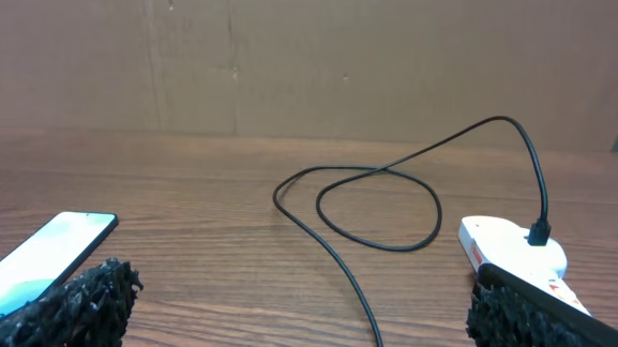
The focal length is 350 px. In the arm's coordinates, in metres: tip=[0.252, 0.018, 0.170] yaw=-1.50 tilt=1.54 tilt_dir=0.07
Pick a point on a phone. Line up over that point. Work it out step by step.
Phone: at (35, 268)
Where the gripper would land: below the picture
Offset right in the picture ≈ -0.260 m
Offset up in the picture ≈ 0.177 m
Picture right, in the arm's axes = (cos(yaw), sin(yaw)) = (cos(-1.50), sin(-1.50)) = (0.071, -0.997)
Picture up, in the arm's axes = (-sin(yaw), cos(yaw)) = (0.997, 0.071)
Move = offset right × picture right + offset up × picture up = -0.260 × (0.071, -0.997) + 0.177 × (0.997, 0.071) = (0.158, 0.272) m
New position = tip + move = (0.252, 0.018) + (0.158, 0.272) = (0.410, 0.290) m
Length of the move = √(0.158² + 0.272²) = 0.315 m
Lined up before moving (within 0.02 m)? 0.315 ≥ 0.02, so no
